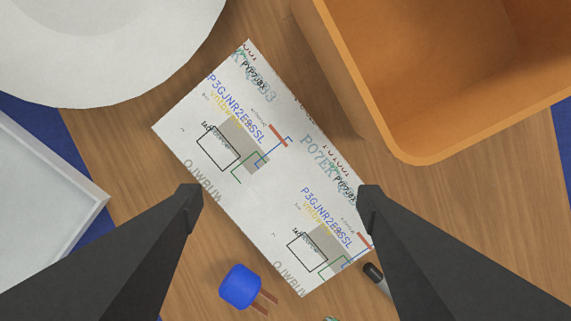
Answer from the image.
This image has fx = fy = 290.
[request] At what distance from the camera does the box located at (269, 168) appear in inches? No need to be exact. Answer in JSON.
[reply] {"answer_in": 7}
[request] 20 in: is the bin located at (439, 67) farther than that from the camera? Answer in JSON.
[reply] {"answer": false}
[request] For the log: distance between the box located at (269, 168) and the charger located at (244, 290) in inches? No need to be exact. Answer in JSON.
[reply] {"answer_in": 3}
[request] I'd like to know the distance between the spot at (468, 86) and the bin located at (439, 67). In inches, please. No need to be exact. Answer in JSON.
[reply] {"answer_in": 1}
